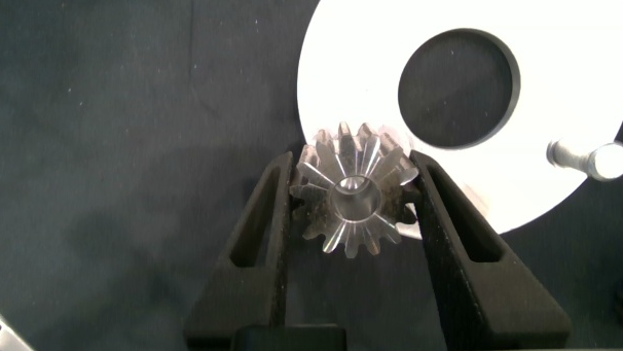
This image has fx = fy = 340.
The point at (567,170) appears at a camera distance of 14.1 cm.
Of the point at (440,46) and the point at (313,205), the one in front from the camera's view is the point at (313,205).
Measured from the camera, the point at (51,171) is 18.4 cm away.
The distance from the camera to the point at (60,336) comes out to 21.4 cm.
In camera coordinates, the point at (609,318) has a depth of 16.4 cm.
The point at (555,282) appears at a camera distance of 16.2 cm.
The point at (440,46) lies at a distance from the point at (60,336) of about 27.5 cm.
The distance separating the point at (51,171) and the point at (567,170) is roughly 25.6 cm.
